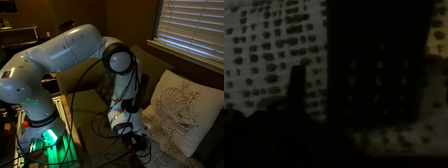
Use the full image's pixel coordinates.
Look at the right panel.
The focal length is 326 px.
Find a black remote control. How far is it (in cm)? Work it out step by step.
Location: (379, 27)
Edges: (327, 54), (424, 54)
Apparent size = 424 - 327 = 97 px
Real size: about 4.7 cm
Distance = focal length * real size / apparent size = 326 * 4.7 / 97 = 15.8 cm
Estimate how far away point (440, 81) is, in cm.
16.4
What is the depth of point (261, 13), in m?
0.193
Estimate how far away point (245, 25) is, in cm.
19.2
